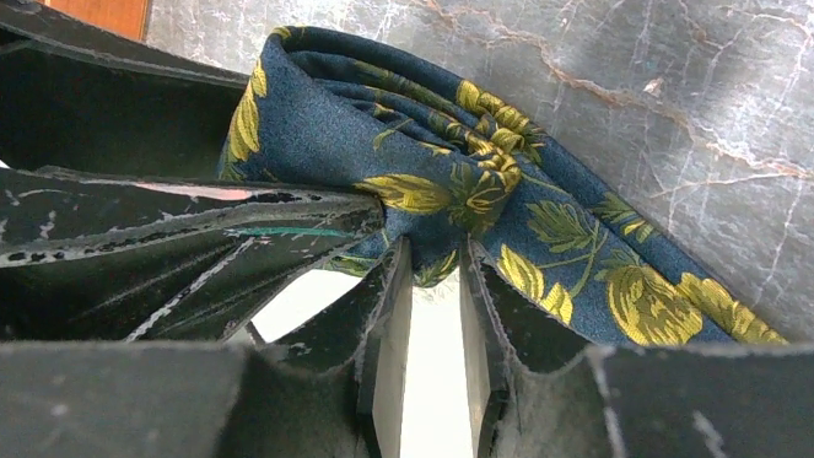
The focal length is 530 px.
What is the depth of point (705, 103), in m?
0.126
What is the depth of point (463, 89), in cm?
15.7
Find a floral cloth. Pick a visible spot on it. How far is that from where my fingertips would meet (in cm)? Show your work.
Where the fingertips would meet: pixel (434, 250), depth ≈ 15.0 cm
Floral cloth: pixel (357, 118), depth ≈ 12.2 cm
Forward = object depth - fingertip depth = 12.2 - 15.0 = -2.8 cm
Right of the fingertips ≈ -1.7 cm
Down from the fingertips ≈ -3.3 cm
Straight-line distance = sqrt(forward^2 + right^2 + down^2) = sqrt((-2.8)^2 + (-1.7)^2 + (-3.3)^2) = 4.6 cm
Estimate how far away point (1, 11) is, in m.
0.107
